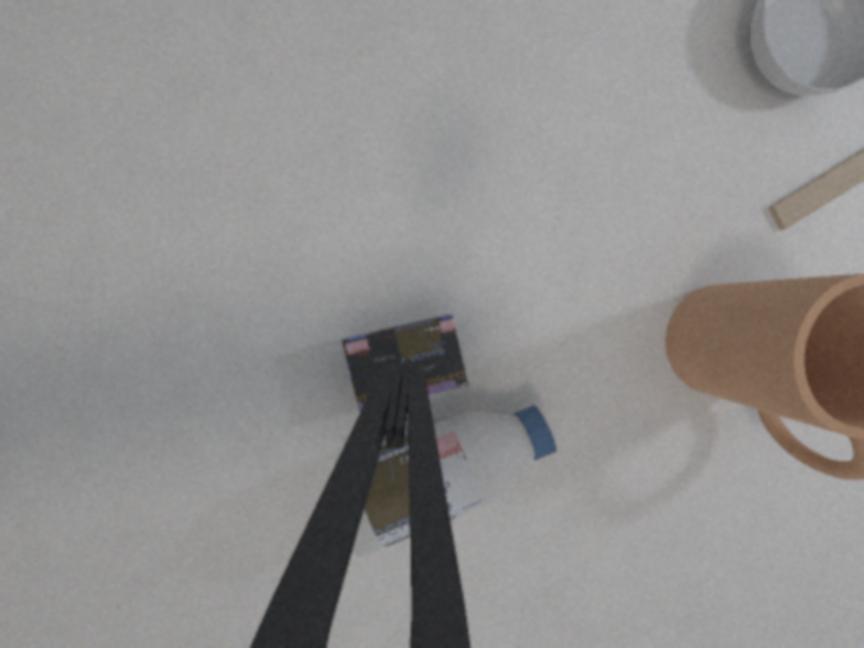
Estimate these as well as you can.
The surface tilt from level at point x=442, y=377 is 0°.
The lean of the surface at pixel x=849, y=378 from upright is 0°.
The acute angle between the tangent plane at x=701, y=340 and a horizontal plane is 90°.
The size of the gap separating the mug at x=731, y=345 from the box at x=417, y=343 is 0.14 metres.
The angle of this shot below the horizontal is 86°.
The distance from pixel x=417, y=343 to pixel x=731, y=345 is 0.17 metres.
